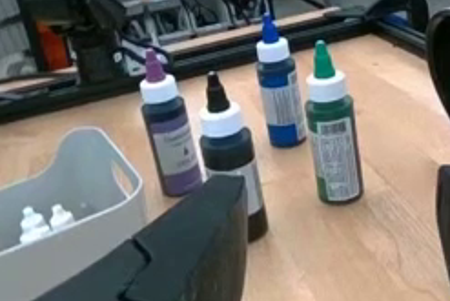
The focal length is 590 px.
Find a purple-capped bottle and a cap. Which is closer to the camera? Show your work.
Purple-capped bottle: at (164, 110), depth ≈ 45.8 cm
Cap: at (327, 81), depth ≈ 40.8 cm
Comparison: 40.8 < 45.8
Closer to the camera: cap
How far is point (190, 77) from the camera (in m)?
0.743
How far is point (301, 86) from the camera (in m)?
0.651
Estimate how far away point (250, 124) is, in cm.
58.7
